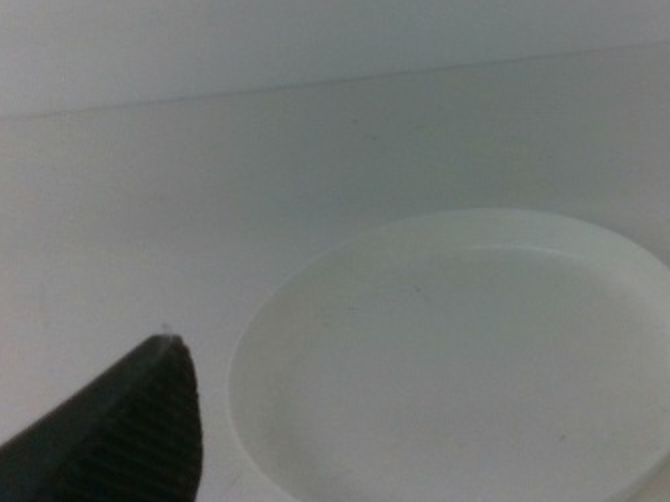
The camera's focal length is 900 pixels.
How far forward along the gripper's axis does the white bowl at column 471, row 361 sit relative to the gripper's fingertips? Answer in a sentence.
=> Only counting the approach direction, the white bowl is forward of the fingertip plane by 0.216 m.
